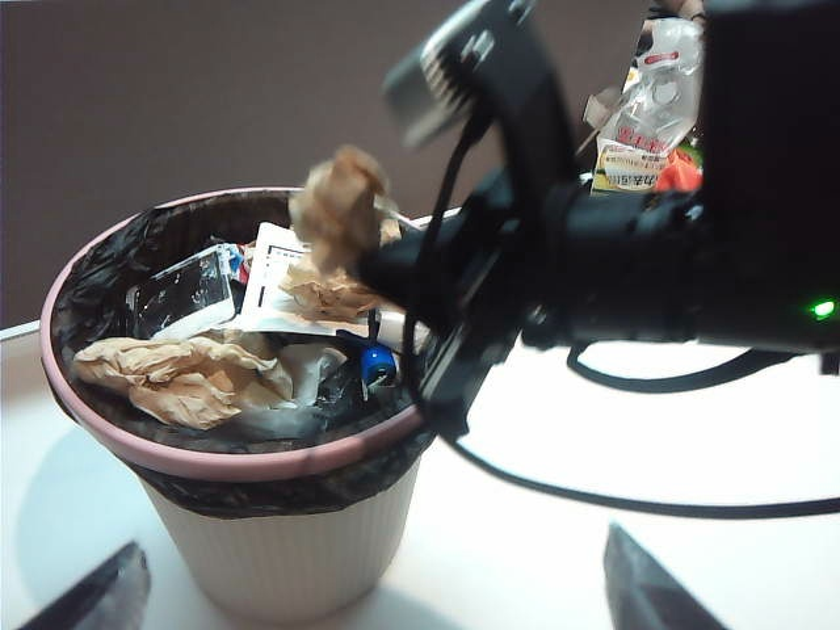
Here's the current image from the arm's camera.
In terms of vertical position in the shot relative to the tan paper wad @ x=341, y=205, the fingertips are further down.
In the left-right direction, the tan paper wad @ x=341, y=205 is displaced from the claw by 3cm to the left.
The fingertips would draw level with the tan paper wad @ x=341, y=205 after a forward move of 18cm.
